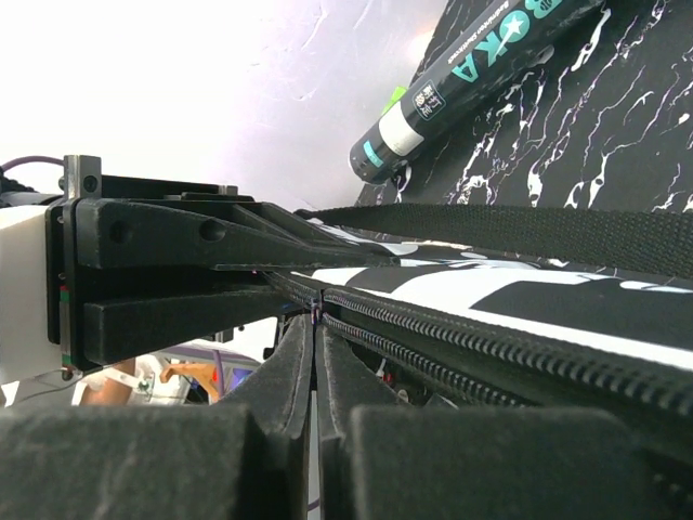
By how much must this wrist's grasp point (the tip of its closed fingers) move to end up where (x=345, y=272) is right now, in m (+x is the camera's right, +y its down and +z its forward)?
(0.009, -0.017, 0.020)

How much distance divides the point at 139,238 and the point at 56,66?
1.887 ft

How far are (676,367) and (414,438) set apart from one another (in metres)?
0.048

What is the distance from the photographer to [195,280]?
0.179 metres

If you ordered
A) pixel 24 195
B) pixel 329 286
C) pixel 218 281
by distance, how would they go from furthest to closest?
pixel 24 195 → pixel 218 281 → pixel 329 286

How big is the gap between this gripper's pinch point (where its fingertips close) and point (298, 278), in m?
0.027

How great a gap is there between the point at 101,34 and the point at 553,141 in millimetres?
553

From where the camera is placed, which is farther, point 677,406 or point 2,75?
point 2,75

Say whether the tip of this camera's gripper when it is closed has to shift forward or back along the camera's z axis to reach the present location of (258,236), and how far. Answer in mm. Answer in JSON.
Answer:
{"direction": "forward", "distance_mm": 32}

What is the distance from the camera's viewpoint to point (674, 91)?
341 mm

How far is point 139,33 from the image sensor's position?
593mm

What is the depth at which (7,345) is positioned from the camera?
0.142 m

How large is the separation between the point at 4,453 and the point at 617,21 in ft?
1.607

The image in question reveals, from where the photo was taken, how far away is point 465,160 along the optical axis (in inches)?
20.94

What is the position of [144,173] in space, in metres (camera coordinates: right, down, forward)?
(-0.301, -0.128, 0.680)

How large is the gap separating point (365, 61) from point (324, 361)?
0.677m

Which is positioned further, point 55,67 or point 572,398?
point 55,67

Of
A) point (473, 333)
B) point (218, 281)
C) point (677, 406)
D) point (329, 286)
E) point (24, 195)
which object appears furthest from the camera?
point (24, 195)

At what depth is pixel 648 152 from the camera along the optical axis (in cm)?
34.6

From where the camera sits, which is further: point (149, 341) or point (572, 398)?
point (149, 341)

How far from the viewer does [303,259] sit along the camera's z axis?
0.186 m

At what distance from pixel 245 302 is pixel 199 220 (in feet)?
0.120

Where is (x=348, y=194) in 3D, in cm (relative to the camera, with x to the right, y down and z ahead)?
(0.1, -10.8, 78.0)

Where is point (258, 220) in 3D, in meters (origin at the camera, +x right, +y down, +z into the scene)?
(-0.040, -0.018, 0.208)

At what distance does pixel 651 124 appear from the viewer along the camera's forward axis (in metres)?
0.349

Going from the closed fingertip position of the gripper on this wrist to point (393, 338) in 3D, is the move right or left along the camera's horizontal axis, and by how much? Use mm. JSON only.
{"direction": "right", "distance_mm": 21}

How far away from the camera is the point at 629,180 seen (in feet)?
1.162
